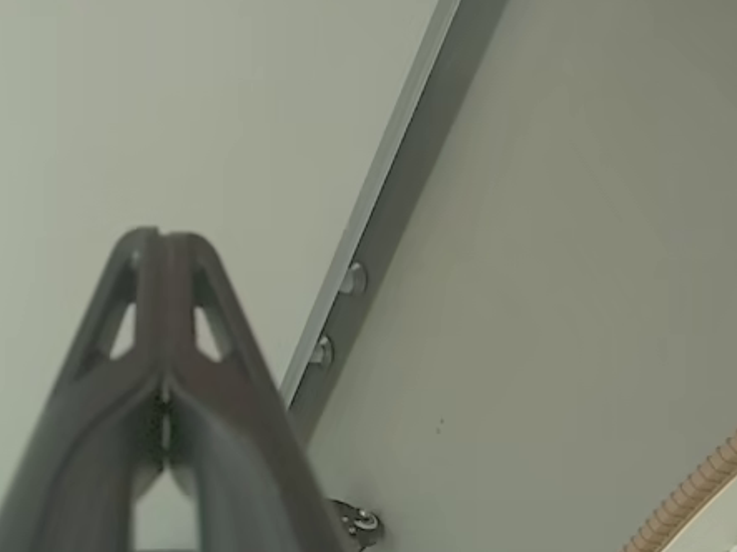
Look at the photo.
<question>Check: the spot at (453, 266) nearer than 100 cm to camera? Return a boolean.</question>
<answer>True</answer>
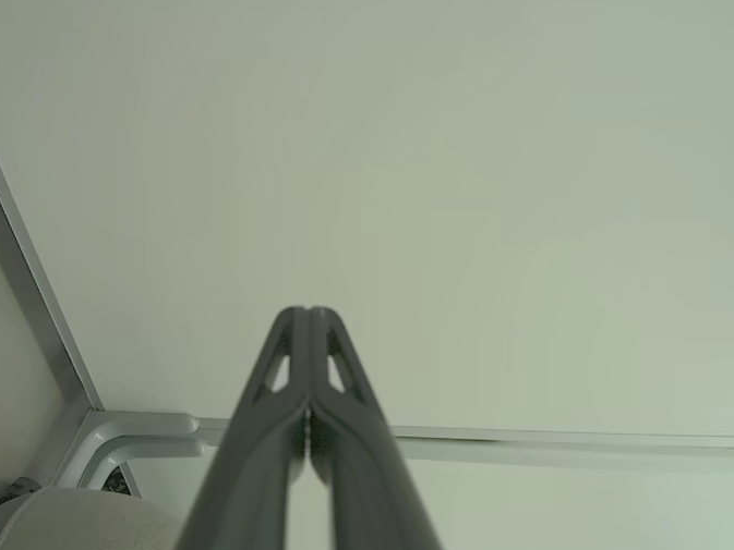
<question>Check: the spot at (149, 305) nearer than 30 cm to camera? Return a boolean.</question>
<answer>False</answer>
